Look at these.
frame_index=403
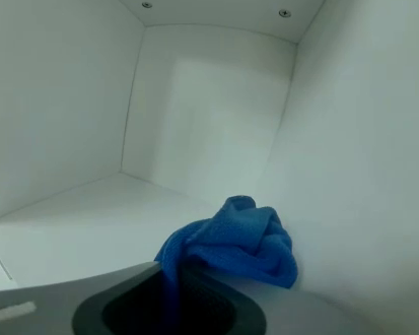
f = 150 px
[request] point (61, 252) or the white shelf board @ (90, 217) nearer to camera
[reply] Should be point (61, 252).
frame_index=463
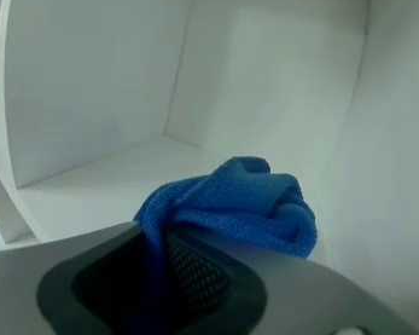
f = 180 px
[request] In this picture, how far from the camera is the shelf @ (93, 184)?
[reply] About 14.4 cm from the camera.
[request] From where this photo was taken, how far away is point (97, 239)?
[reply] Looks like 7.3 cm.
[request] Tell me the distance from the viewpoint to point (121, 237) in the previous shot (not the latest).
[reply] Estimated at 12.8 cm.
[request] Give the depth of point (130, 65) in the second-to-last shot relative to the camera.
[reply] The camera is 22.3 cm from point (130, 65) in the second-to-last shot.
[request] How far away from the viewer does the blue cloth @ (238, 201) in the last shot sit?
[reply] Somewhere near 11.3 cm.
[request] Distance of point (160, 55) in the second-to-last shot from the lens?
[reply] Point (160, 55) in the second-to-last shot sits about 23.0 cm away.
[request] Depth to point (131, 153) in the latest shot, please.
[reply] Maybe 21.9 cm.
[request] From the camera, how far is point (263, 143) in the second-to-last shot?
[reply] Estimated at 23.7 cm.
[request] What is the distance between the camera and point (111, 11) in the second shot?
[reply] Depth: 11.0 cm.
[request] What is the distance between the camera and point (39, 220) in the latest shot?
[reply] Around 8.9 cm.
